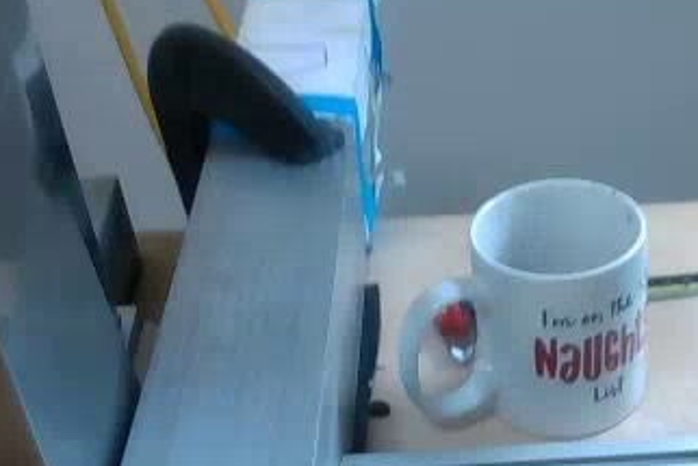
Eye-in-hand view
- Turning the image 90 degrees clockwise, in which half would the white mug land, bottom or top?
- bottom
- If the photo were cut vertically halfway between the aluminium block located at (x=250, y=393) and the white mug, would the white mug be on the right or left piece?
- right
- If the camera panned right, would the black clamp handle's distance from the centre of the view grow?
- yes
- Suppose the right side of the image were blacked out. Would the black clamp handle be hidden?
- no
